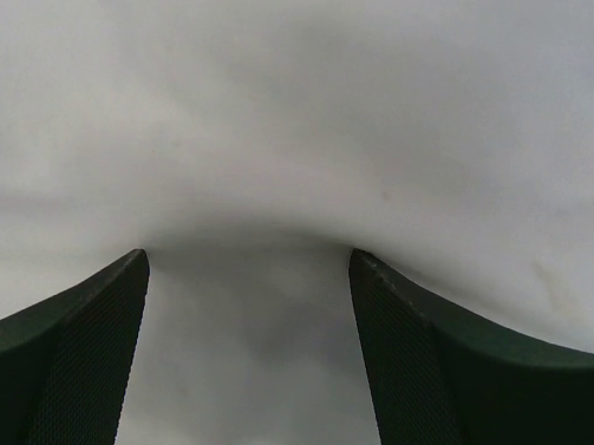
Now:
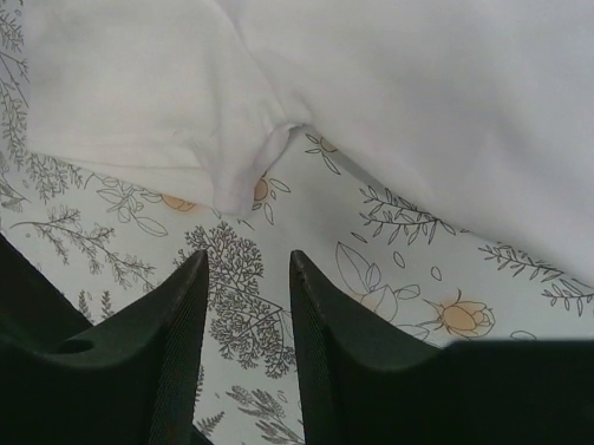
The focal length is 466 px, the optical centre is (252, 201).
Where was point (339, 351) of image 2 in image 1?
on the gripper
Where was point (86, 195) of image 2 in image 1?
out of view
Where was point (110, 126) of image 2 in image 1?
out of view
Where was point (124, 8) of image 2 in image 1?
out of view
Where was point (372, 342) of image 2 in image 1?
on the gripper
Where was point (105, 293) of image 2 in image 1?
out of view
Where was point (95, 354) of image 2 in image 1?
on the gripper
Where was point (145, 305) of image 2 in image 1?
on the gripper
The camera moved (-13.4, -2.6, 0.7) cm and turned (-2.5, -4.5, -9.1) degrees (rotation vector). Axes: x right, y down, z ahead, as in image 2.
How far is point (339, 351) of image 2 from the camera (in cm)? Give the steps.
In image 1: it moves with the camera, so can't triangulate
Depth ≈ 7.1 cm
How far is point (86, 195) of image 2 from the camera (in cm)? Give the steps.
In image 1: out of view, so can't triangulate
Depth ≈ 26.3 cm
